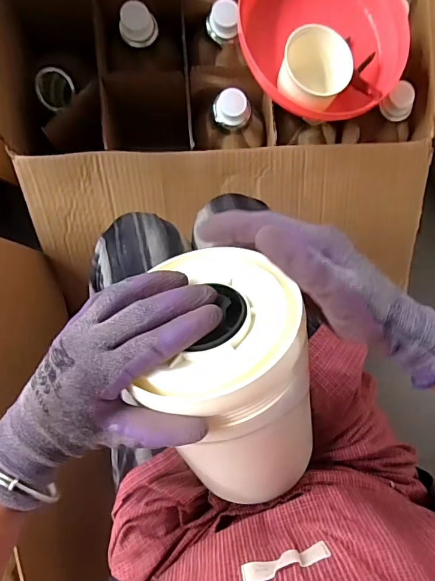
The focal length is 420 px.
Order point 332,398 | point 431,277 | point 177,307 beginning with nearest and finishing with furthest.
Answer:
point 177,307, point 332,398, point 431,277

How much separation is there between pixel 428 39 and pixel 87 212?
1.851ft

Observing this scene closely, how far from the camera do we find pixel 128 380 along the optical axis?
0.820ft

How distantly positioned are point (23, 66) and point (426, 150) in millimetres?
612

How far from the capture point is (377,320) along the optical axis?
25.3cm

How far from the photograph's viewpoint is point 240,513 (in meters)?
0.39

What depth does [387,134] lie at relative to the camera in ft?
2.25

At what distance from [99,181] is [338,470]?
498mm

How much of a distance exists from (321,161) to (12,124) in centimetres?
43.4

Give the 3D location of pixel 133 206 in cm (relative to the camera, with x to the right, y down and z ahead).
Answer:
(-12.1, -11.8, 65.5)

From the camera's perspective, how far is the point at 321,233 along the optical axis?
27.1 centimetres

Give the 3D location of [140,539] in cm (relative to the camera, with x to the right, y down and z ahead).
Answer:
(-7.9, 25.3, 40.6)

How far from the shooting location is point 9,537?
265mm

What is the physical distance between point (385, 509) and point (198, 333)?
219 mm

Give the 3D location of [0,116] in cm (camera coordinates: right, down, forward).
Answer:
(-27.3, -21.6, 60.0)

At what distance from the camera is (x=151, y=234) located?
0.40 m

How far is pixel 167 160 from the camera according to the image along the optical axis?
2.027 ft

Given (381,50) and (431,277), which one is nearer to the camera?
(381,50)

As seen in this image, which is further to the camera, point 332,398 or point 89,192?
point 89,192

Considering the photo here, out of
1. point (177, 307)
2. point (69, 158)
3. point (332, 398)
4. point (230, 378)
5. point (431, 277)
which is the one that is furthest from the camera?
point (431, 277)

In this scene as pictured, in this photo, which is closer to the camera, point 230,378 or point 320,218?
point 230,378

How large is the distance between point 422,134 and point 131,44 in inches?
17.81

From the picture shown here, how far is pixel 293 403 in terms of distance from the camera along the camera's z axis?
0.29m
